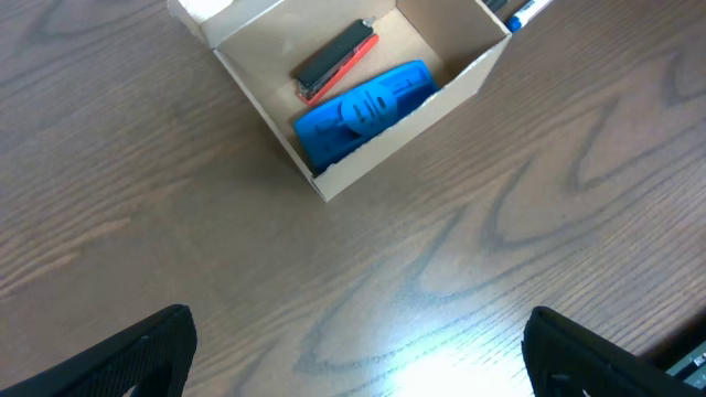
Along the line the hand is pointing, how far ahead of the fingertips does the cardboard at column 263, row 34 lie? Answer in a sentence.
Ignoring sideways offset, the cardboard at column 263, row 34 is ahead of the fingertips along the tool axis by 261 mm.
Is the robot's tool lined up with the cardboard at column 263, row 34, allowing 40 mm of error? Yes or no?
no
